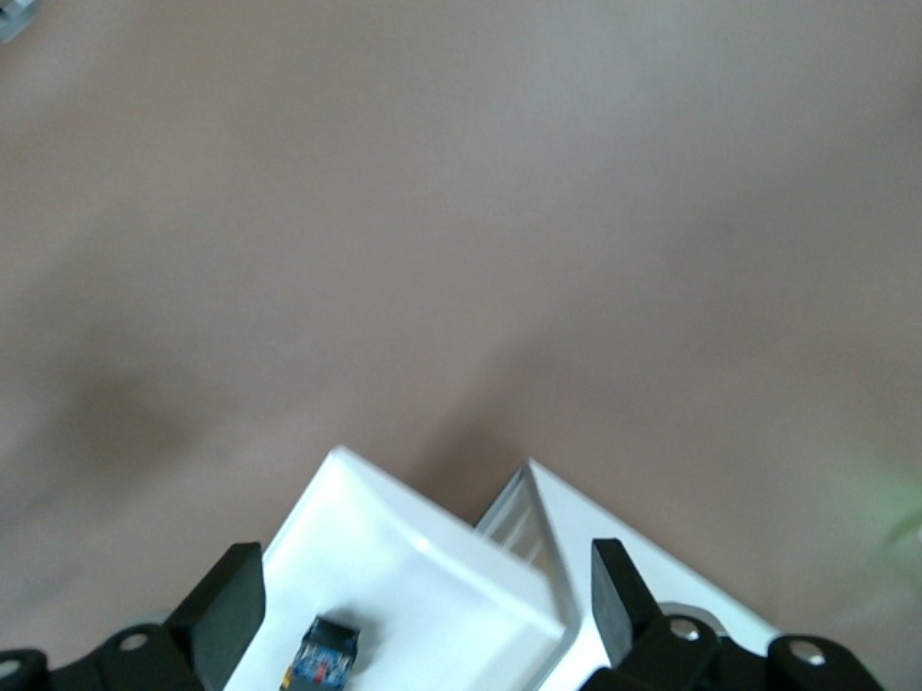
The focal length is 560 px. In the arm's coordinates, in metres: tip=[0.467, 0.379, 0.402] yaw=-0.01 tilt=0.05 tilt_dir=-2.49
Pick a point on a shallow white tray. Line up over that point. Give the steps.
Shallow white tray: at (453, 615)
Where the gripper would land: (466, 347)
Error right in the image ≈ -0.005 m
Error up in the image ≈ -0.153 m
Image right, in the arm's axes = (cos(yaw), sin(yaw)) = (cos(-0.01), sin(-0.01)) = (1.000, -0.010)
Image up, in the arm's axes = (-sin(yaw), cos(yaw)) = (0.010, 1.000)
Move = error right × image right + error up × image up = -0.005 × (1.000, -0.010) + (-0.153) × (0.010, 1.000) = (-0.007, -0.153) m
Goal = tip + move = (0.467, 0.379) + (-0.007, -0.153) = (0.460, 0.226) m
Distance to move = √((-0.007)² + (-0.153)²) = 0.153 m
Lined up before moving (within 0.02 m)? 0.153 ≥ 0.02, so no
